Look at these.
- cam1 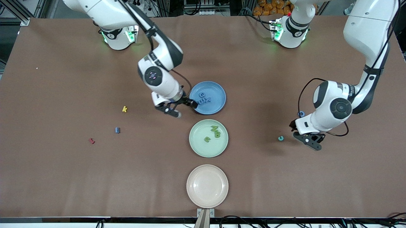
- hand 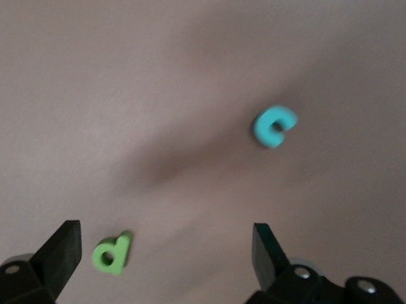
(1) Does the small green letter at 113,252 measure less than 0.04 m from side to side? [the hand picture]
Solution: yes
